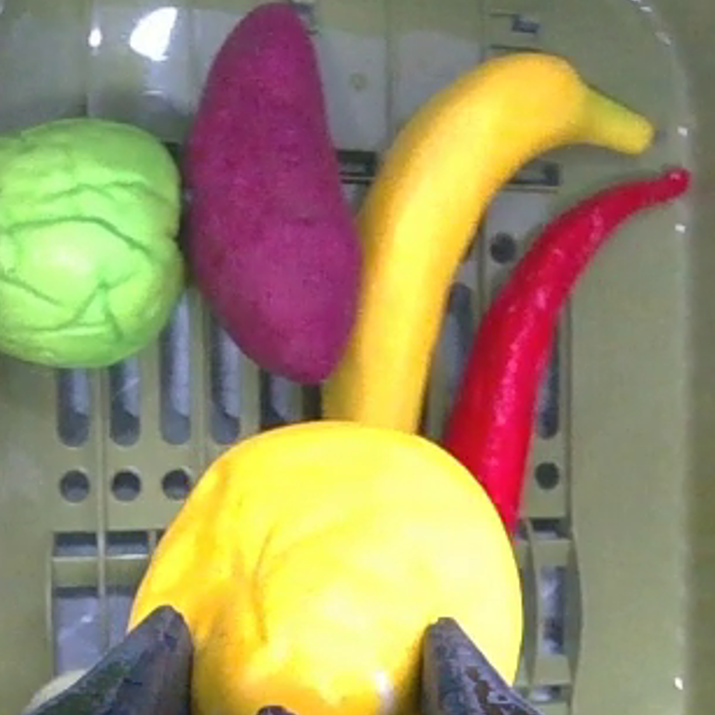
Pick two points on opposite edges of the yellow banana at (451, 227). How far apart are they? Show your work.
Physical size: about 12.2 cm
Edges: (330, 375), (577, 74)
Apparent size = sqrt((577 - 330)^2 + (375 - 74)^2) = 389 px
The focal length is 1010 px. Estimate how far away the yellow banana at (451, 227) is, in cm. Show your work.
Distance from the camera = focal length * physical size / apparent size = 1010 * 12.2 / 389 = 31.7 cm
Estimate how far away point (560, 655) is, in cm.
35.4
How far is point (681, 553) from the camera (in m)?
0.360
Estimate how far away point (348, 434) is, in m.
0.171
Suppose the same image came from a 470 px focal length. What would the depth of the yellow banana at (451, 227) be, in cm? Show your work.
Distance from the camera = focal length * physical size / apparent size = 470 * 12.2 / 389 = 14.7 cm
